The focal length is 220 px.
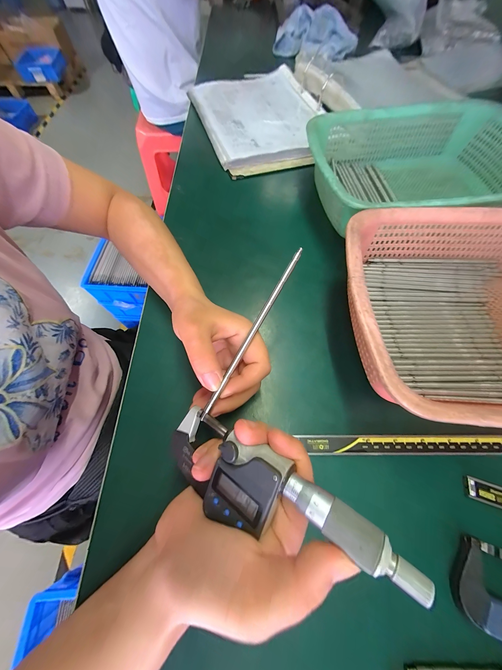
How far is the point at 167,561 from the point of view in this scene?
12.1 centimetres

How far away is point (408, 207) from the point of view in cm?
24.8

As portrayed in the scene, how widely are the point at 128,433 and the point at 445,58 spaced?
1.032 metres

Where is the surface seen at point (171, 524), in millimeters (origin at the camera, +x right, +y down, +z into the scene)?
(-50, 120, 141)

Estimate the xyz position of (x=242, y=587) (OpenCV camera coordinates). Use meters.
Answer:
(-0.004, 0.117, 0.103)

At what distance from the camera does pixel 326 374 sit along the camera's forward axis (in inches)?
9.59

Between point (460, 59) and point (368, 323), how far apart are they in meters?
0.862

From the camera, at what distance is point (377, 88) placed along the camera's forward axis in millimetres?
531

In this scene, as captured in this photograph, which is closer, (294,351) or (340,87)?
(294,351)

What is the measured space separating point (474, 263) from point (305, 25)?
0.761 meters

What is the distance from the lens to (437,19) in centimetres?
57.3

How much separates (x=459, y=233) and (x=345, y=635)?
15.53 inches

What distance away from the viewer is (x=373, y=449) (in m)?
0.204

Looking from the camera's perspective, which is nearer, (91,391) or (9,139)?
(9,139)

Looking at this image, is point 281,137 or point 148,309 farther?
point 281,137

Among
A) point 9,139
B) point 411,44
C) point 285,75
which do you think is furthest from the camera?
point 411,44

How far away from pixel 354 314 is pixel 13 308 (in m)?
0.317

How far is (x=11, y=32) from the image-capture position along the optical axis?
1.381m

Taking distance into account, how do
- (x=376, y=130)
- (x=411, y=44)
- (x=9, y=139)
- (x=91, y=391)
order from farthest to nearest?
(x=411, y=44)
(x=376, y=130)
(x=91, y=391)
(x=9, y=139)

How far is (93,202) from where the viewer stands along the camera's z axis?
252 mm

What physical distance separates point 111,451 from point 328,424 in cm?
20.5

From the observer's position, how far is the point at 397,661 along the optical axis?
15.4cm

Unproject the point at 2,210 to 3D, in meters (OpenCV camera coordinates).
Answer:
(-0.216, -0.108, 0.194)
